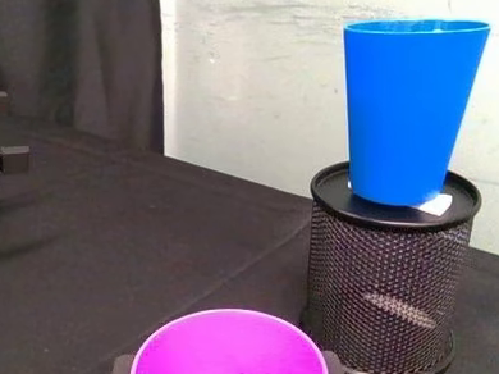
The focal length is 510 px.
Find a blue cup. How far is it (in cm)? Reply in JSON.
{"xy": [410, 67], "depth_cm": 20.8}
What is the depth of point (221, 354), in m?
0.167
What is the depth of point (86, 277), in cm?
37.9
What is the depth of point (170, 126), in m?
1.038
